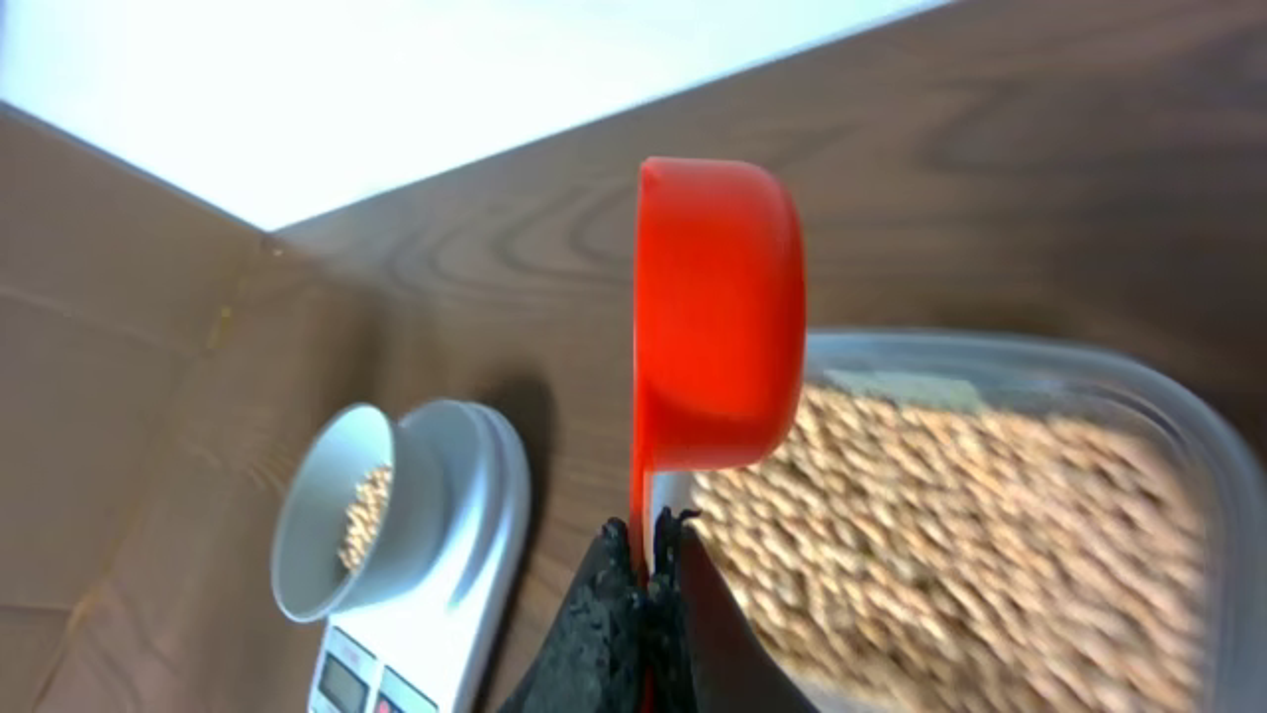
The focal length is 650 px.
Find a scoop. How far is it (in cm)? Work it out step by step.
Location: (719, 270)
Edges: (635, 363), (801, 367)
Size in pixels = √((801 - 635)² + (367 - 363)²) = 166 px
Real size ≈ 2.6 cm
Distance from the camera = focal length × real size / size in pixels = 650 × 2.6 / 166 = 10.2 cm
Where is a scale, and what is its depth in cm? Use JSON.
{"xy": [406, 642], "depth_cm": 37.0}
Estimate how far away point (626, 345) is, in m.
0.382
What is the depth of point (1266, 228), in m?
0.208
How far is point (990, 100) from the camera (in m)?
0.289
